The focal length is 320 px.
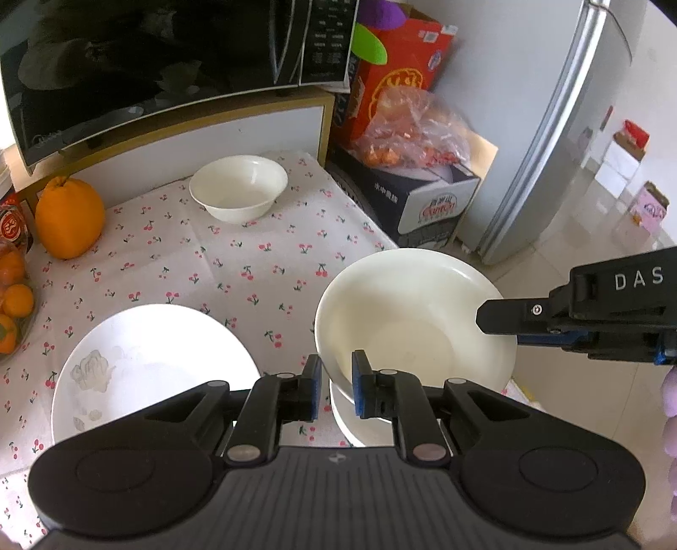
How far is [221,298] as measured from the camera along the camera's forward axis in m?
0.285

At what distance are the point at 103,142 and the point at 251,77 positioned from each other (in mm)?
219

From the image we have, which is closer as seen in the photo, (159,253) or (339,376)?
(339,376)

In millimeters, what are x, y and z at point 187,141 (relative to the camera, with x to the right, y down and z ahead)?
(-209, -205, 371)

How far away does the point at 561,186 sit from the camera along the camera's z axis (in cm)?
73.1

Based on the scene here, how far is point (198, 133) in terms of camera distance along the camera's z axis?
0.373 meters

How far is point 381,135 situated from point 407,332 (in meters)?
0.538

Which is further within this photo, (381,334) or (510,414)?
(381,334)

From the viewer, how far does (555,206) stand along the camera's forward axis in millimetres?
846

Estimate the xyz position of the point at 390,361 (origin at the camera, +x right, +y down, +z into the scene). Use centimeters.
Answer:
(3.2, 4.4, 18.4)

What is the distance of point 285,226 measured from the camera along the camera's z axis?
1.180 ft

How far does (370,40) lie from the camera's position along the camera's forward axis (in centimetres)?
38.6

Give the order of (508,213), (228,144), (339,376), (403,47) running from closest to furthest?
(339,376) → (228,144) → (403,47) → (508,213)

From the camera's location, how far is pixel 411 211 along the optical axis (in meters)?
0.618

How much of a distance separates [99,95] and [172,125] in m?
0.130

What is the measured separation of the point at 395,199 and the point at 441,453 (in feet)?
1.943

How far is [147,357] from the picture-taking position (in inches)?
8.47

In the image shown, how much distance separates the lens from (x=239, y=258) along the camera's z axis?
31.9 centimetres

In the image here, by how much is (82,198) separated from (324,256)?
0.951 feet

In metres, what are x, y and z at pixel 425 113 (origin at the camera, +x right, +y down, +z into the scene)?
(0.184, -0.362, 0.564)

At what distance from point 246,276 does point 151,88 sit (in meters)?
0.248

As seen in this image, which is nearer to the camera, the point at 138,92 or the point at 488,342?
the point at 488,342

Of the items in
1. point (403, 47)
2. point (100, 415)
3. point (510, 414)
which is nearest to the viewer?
point (510, 414)
